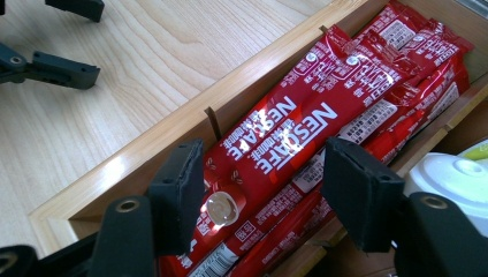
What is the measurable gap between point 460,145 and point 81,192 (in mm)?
180

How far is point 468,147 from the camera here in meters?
0.125

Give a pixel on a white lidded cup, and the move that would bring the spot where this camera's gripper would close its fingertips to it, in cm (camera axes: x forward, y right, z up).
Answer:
[455,175], offset (-1.7, 7.2, -0.6)

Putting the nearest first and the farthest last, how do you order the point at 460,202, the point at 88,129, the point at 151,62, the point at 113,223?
1. the point at 113,223
2. the point at 460,202
3. the point at 88,129
4. the point at 151,62

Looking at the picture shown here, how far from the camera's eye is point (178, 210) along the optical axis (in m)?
0.066

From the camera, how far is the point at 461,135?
13.0 centimetres

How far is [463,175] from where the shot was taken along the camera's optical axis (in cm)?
9.4

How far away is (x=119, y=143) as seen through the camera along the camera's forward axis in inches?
7.22

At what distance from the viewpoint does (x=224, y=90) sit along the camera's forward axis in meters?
0.111

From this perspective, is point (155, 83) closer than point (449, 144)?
No

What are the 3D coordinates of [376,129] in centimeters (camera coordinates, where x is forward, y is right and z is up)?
(10.8, 5.8, 0.4)

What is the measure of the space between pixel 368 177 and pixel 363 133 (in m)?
0.047

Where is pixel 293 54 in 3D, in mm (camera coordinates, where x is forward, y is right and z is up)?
(116, 23, 39)

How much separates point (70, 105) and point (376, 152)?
21.7 cm

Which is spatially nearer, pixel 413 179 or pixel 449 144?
pixel 413 179

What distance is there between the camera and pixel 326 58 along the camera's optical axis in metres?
0.114

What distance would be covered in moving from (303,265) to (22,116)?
0.761 feet

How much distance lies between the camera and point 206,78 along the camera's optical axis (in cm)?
20.1
